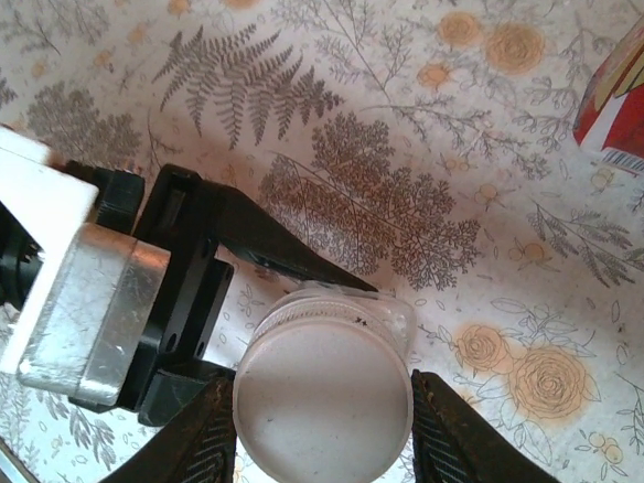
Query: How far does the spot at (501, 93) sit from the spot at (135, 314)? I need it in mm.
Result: Straight-line distance, the spot at (135, 314) to the spot at (501, 93): 277mm.
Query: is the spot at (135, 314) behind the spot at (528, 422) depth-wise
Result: Nope.
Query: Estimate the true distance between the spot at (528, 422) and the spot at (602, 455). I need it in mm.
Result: The Euclidean distance from the spot at (528, 422) to the spot at (602, 455) measures 40mm.
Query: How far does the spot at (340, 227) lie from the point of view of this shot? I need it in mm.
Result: The camera's distance to the spot at (340, 227) comes out to 291mm.
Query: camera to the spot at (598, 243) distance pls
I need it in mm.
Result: The image puts the spot at (598, 243) at a depth of 261mm.
